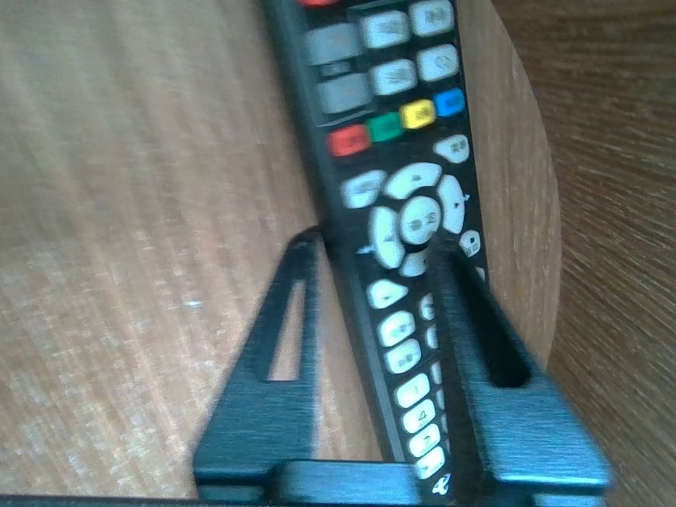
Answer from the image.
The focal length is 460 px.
Let me check the distance from the black remote control located at 406,162 to point 6,53. [inches]
Answer:
~4.1 inches.
How far does the camera sit from the drawer located at 97,211? [inches]
Answer:
~5.3 inches.
Tell me how far into the scene the black remote control located at 406,162 sits, measured from the camera. [inches]
Answer:
~4.8 inches.
Point 603,267: less than 4 inches from camera? Yes or no?
Answer:
No.
